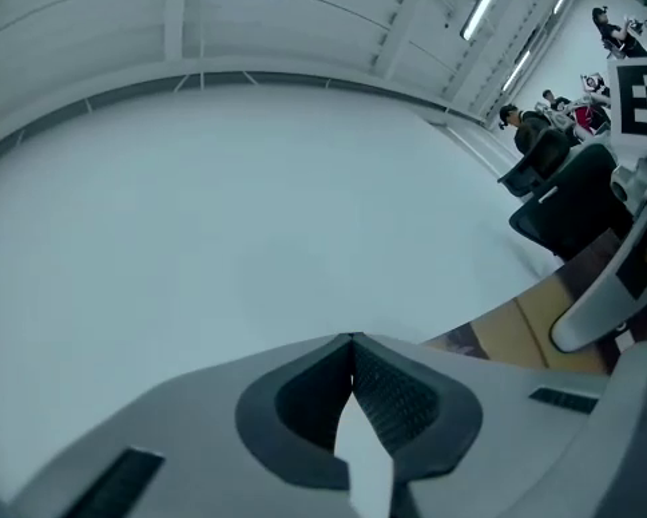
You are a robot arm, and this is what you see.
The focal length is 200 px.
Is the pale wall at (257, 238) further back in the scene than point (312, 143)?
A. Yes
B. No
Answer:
B
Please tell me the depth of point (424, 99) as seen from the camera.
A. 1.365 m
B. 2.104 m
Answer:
B
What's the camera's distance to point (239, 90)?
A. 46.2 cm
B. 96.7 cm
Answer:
B
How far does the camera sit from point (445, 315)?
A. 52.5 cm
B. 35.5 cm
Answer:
A
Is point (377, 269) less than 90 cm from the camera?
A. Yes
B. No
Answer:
A
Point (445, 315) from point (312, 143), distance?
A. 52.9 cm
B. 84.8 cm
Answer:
B
